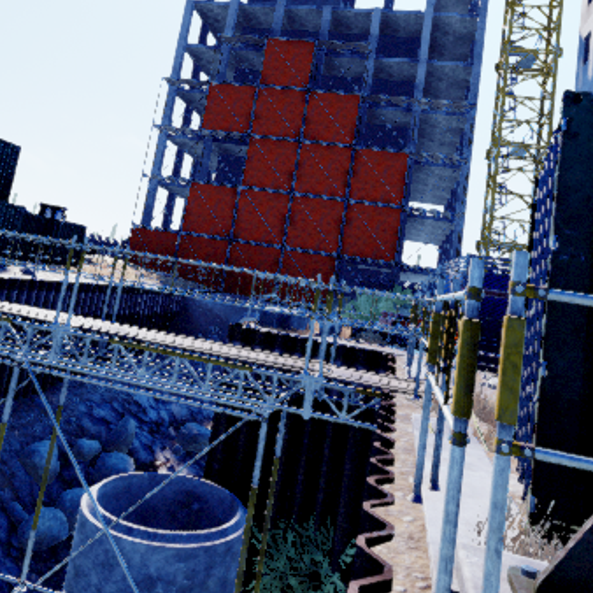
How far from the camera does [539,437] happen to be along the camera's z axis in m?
3.39

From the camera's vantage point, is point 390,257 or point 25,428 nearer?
point 25,428

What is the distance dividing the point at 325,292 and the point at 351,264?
3.75m

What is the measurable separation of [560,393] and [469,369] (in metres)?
1.58

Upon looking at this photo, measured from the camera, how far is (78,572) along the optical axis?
11347mm

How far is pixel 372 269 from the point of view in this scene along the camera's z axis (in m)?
44.7

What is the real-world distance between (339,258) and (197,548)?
3133 cm

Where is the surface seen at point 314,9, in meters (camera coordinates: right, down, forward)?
(1.52, -23.48, 42.25)

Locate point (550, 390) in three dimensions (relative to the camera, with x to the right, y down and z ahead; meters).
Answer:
(1.43, 0.48, 3.37)

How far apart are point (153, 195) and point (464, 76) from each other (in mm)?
26527

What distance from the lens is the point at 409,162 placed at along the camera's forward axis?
38.8 m

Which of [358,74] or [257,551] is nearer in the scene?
[257,551]

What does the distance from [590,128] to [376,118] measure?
42850 millimetres

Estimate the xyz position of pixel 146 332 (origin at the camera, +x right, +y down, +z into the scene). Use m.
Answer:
(-2.52, 0.51, 9.62)

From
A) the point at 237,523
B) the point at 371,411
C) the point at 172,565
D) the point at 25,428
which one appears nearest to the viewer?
the point at 172,565

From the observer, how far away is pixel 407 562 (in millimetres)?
3049

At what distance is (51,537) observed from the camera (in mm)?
16336

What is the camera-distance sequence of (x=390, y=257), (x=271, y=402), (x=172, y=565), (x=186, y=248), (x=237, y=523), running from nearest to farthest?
(x=271, y=402)
(x=172, y=565)
(x=237, y=523)
(x=390, y=257)
(x=186, y=248)

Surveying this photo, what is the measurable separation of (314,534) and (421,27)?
134 feet

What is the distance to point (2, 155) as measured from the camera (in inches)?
888

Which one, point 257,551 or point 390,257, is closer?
point 257,551

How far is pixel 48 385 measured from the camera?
2089 cm

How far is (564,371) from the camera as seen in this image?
11.0 feet
